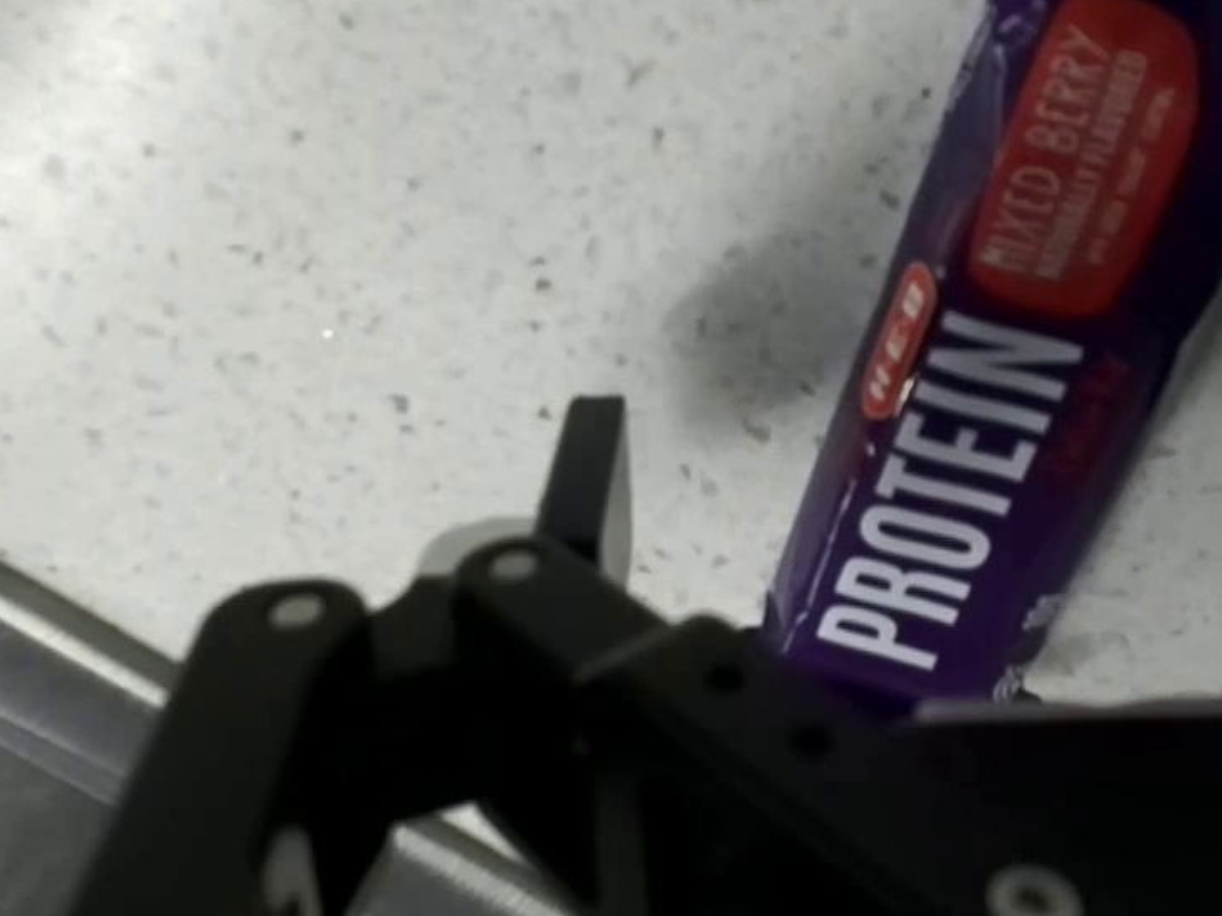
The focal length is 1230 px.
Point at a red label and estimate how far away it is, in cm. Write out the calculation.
Pixel: (1100, 131)
Endpoints: (1028, 310), (1150, 4)
Apparent size = √((1150 - 1028)² + (310 - 4)²) = 329 px
Real size ≈ 3.6 cm
Depth = focal length · real size / apparent size = 1230 · 3.6 / 329 = 13.5 cm
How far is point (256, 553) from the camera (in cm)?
19.8
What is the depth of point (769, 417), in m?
0.176
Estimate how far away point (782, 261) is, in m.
0.163
